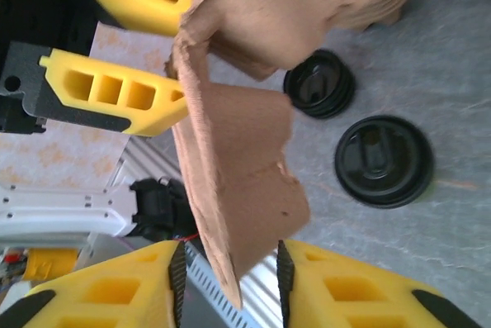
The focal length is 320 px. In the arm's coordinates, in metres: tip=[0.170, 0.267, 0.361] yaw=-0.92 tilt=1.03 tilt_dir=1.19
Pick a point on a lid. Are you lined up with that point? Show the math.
Lid: pixel (384, 155)
Going straight down, the gripper lands at: (444, 258)
Error right in the picture ≈ -0.011 m
Error up in the picture ≈ 0.086 m
Picture right, in the arm's axes = (cos(yaw), sin(yaw)) = (cos(-0.92), sin(-0.92)) = (0.606, -0.796)
Picture up, in the arm's axes = (-sin(yaw), cos(yaw)) = (0.796, 0.606)
Move = error right * picture right + error up * picture up = -0.011 * (0.606, -0.796) + 0.086 * (0.796, 0.606) = (0.062, 0.061) m
New position = tip + move = (0.170, 0.267) + (0.062, 0.061) = (0.232, 0.328) m
Length of the move = sqrt(0.062^2 + 0.061^2) = 0.087 m
Lined up (within 0.02 m)? 0.087 >= 0.02, so no
